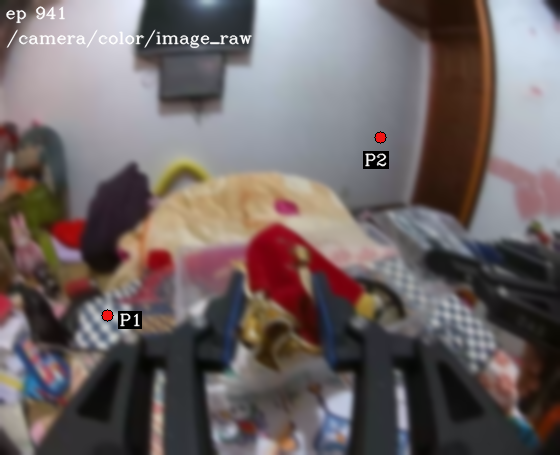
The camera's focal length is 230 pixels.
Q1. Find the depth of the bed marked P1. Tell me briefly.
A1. About 0.217 metres.

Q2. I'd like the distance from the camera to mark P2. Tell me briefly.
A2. About 1.804 metres from the camera.

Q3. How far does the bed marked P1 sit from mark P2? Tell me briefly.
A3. approx 2.132 metres

